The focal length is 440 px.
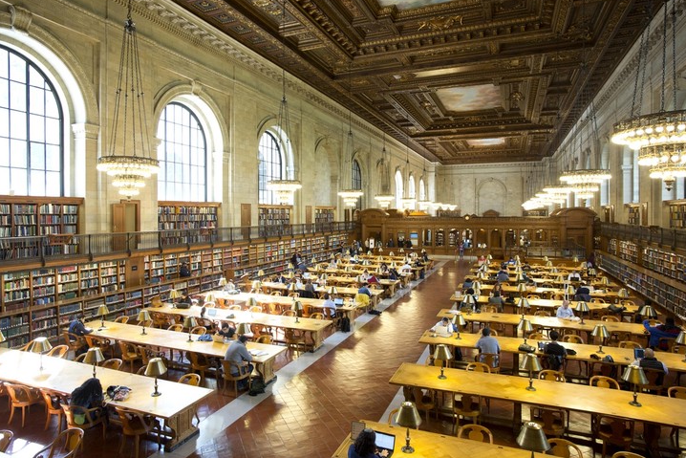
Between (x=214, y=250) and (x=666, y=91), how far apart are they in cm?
1529

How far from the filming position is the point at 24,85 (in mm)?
10420

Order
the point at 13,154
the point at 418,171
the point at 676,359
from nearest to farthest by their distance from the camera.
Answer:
the point at 676,359 < the point at 13,154 < the point at 418,171

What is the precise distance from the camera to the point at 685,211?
44.8ft

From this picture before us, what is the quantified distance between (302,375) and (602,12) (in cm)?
1303

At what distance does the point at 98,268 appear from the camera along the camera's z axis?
35.7ft

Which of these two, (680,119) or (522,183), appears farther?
(522,183)

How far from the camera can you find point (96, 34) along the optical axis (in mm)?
11447

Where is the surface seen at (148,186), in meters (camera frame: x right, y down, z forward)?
(-5.91, -1.28, 13.26)

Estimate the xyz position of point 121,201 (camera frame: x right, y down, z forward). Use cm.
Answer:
(-620, -78, 1222)

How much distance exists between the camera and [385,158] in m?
35.9

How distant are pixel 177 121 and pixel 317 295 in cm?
794

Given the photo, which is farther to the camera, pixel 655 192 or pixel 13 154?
pixel 655 192

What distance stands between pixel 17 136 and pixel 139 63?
4.04 meters

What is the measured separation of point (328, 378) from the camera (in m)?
8.11

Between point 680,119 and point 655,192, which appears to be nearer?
point 680,119

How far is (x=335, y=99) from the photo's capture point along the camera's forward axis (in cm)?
2387

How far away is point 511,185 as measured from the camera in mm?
46954

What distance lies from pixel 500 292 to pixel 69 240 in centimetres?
1172

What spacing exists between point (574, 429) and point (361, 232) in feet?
78.7

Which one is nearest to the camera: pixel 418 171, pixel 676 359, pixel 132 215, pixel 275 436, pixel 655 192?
pixel 275 436

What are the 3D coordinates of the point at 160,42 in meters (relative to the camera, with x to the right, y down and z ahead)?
(-5.69, -5.80, 13.47)

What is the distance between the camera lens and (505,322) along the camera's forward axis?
9486 millimetres
